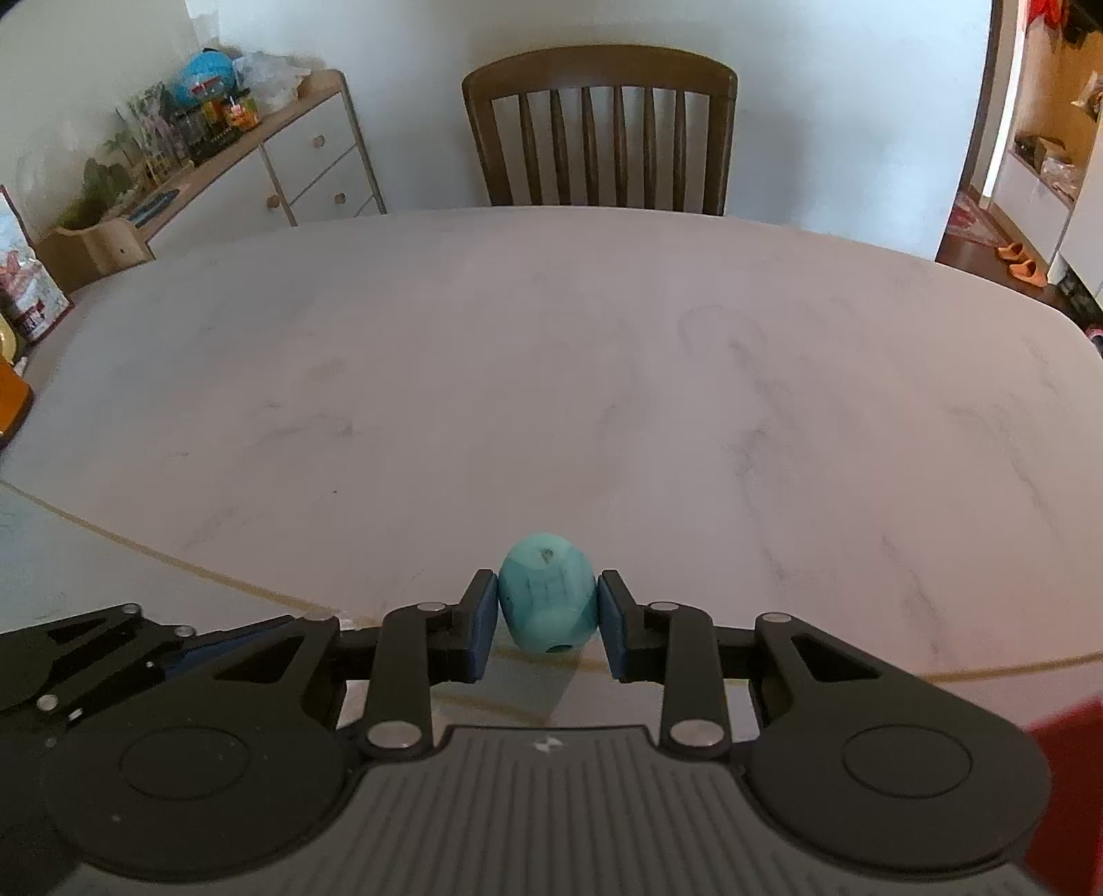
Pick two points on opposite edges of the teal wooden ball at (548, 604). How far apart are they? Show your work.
Physical size ≈ 3.4 cm
Endpoints: (545, 532), (551, 653)
Apparent size = sqrt((551 - 545)^2 + (653 - 532)^2) = 121 px
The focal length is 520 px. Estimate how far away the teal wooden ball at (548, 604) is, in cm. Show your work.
Distance from the camera = focal length * physical size / apparent size = 520 * 3.4 / 121 = 14.6 cm
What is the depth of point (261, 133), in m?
0.645
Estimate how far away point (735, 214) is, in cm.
94.1
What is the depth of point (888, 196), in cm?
79.5
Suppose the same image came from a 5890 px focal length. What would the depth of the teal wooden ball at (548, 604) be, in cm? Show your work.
Distance from the camera = focal length * physical size / apparent size = 5890 * 3.4 / 121 = 165.5 cm
